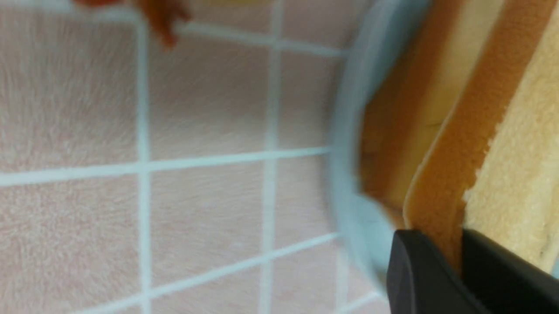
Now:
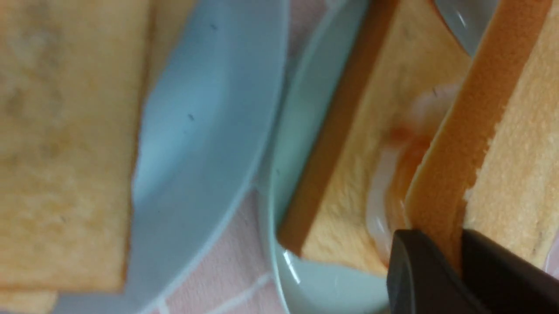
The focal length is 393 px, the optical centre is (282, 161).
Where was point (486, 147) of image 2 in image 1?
moved
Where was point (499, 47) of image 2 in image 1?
moved
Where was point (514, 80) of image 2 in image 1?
moved
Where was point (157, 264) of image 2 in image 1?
hidden
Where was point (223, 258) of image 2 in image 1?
hidden
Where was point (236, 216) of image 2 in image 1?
hidden
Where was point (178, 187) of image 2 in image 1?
hidden
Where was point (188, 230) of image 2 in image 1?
hidden
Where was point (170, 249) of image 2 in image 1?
hidden
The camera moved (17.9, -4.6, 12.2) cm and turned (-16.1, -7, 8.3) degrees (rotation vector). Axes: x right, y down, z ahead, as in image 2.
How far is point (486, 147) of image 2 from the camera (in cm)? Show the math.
Match in image 1: it moved, so can't triangulate
Estimated depth ≈ 10.7 cm
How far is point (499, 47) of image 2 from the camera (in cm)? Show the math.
Match in image 1: it moved, so can't triangulate
Estimated depth ≈ 11.4 cm
